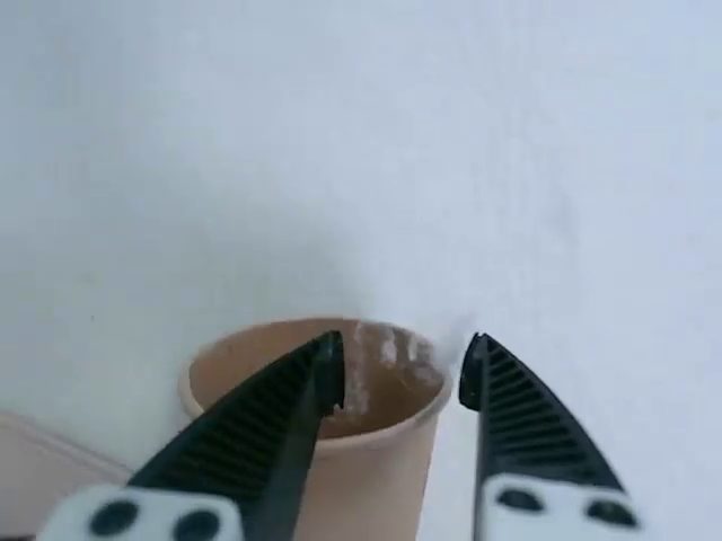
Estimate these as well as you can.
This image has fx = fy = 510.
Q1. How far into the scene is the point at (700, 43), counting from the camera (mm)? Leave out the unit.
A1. 178

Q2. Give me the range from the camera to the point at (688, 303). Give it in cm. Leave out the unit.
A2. 18.0

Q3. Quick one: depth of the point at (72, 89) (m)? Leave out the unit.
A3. 0.185

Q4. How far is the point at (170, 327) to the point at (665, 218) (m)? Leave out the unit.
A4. 0.181

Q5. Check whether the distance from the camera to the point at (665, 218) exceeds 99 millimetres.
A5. yes

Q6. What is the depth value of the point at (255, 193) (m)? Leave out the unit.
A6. 0.184

